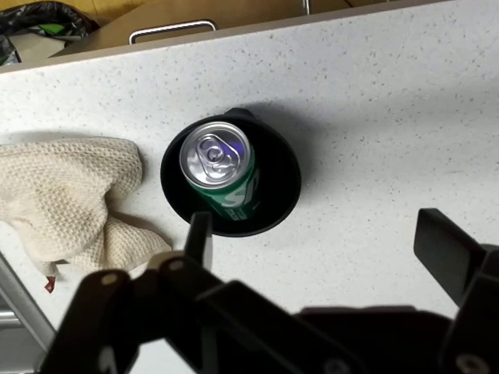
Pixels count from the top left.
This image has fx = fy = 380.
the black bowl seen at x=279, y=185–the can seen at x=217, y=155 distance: 8.7 centimeters
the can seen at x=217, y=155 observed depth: 28.6 centimeters
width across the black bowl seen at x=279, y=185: 11.7 centimeters
